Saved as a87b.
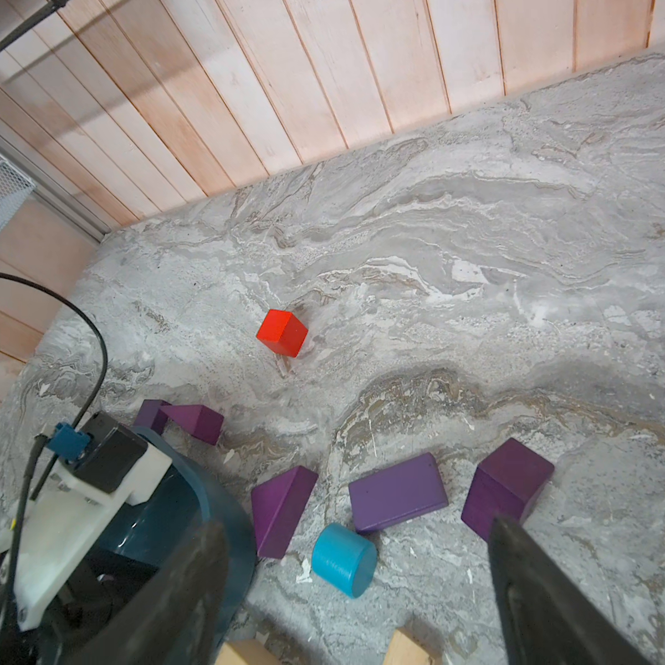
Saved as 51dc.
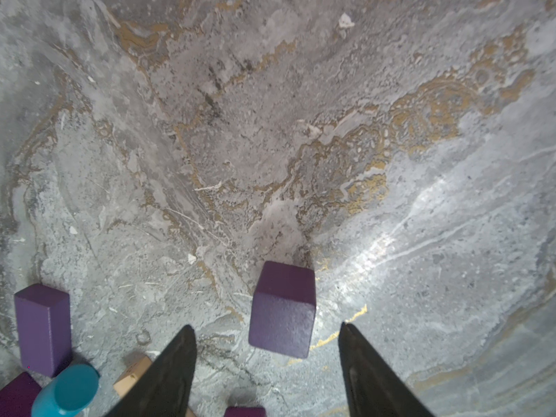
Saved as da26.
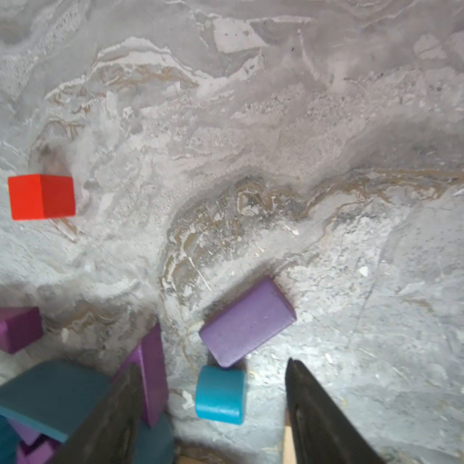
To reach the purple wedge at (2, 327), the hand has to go left.
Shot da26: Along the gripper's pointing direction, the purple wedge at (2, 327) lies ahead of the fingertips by 8.6 cm.
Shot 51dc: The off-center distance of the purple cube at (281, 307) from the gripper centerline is 0.5 cm right.
